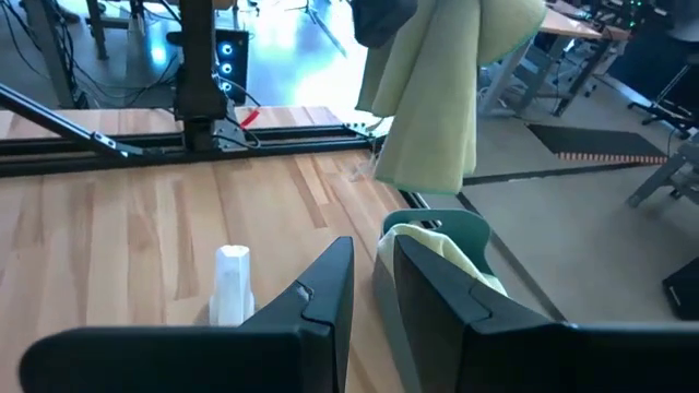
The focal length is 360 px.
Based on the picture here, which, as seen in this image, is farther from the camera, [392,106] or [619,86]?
[619,86]

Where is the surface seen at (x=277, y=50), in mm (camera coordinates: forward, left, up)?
(3222, 636, 1299)

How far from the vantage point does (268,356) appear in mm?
34

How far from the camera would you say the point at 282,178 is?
700mm

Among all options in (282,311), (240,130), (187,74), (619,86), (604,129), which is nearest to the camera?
(282,311)

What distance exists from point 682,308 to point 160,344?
8.515ft

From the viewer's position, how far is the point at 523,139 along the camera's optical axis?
2.98 metres

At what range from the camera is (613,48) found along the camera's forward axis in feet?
10.52

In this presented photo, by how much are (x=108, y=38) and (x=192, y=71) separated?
2.82 m

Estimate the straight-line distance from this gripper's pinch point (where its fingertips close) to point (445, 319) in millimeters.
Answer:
41

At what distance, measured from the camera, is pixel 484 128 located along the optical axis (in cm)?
298.2

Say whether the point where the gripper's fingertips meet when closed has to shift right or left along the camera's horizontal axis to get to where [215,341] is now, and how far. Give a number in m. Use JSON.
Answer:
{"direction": "left", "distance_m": 0.023}

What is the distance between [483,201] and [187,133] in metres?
1.97

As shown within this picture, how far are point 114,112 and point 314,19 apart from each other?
380.5cm

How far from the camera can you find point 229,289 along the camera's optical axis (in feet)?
0.76

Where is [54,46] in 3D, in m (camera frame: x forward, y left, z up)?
(1.405, 1.170, 0.588)

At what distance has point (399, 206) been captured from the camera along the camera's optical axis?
2.334 feet

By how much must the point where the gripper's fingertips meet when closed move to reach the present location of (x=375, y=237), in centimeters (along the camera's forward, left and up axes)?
(52.9, -3.8, -5.9)

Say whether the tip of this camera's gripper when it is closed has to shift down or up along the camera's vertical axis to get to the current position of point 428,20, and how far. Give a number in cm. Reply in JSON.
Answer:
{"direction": "up", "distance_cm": 12.9}

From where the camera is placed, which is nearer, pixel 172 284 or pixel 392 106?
pixel 392 106

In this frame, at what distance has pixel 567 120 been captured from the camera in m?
3.45

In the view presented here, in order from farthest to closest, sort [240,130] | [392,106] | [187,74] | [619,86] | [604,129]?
[619,86]
[604,129]
[240,130]
[187,74]
[392,106]

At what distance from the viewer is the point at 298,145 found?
763 mm

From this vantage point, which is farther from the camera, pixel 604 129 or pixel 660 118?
pixel 660 118

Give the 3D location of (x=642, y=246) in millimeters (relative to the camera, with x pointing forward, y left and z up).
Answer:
(2249, -1879, -333)

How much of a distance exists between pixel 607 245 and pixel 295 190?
7.538ft

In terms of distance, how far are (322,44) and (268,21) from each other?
2.188 ft
